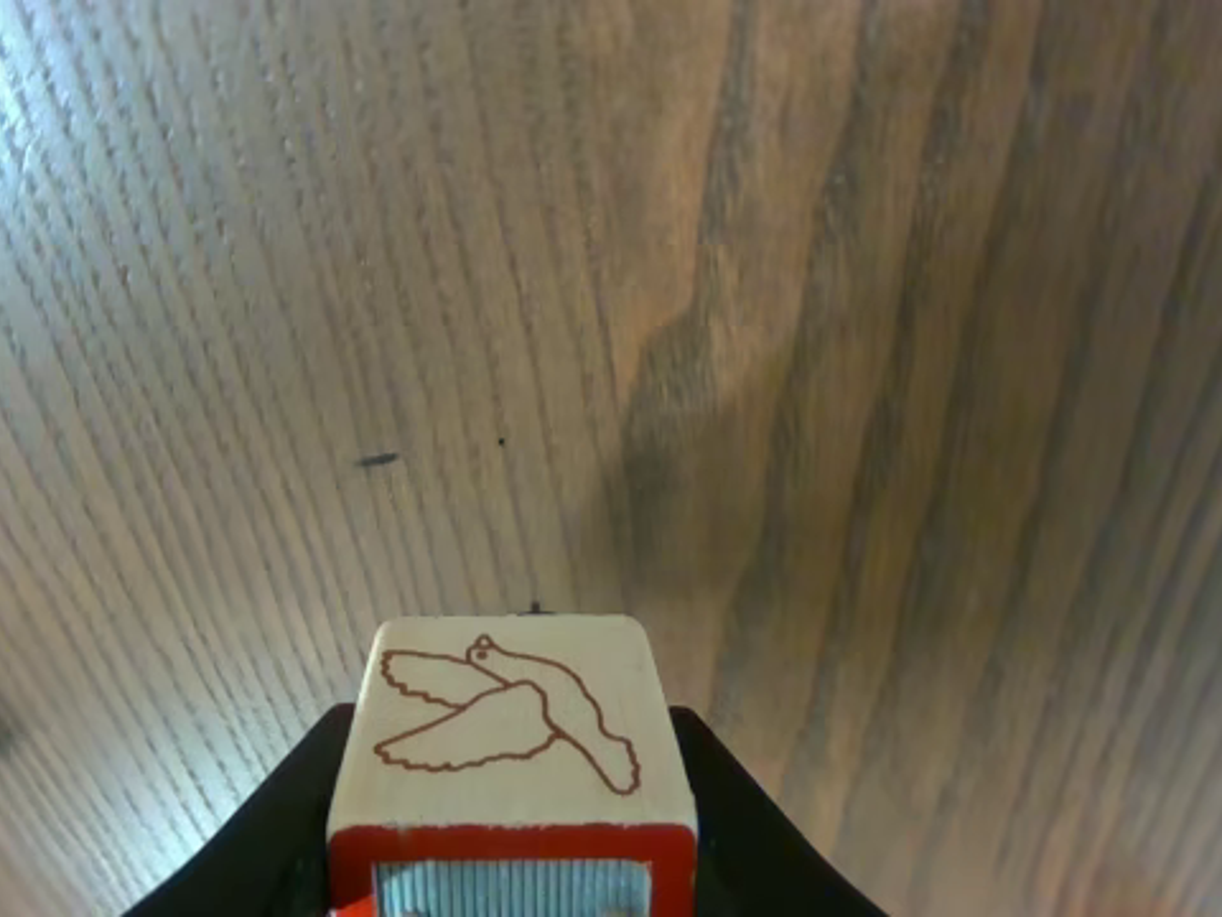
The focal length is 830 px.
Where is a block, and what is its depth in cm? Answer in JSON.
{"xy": [512, 811], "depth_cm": 6.6}
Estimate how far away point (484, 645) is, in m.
0.085
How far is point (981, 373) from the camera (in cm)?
11.6
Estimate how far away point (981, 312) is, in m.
0.111
